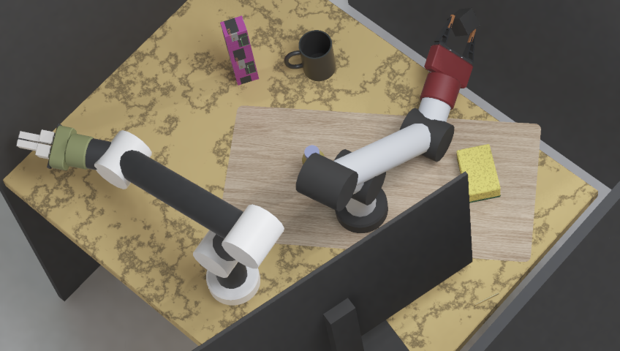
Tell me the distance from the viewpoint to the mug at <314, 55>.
about 3.9 m
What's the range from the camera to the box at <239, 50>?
about 3.8 m
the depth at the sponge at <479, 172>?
about 3.7 m
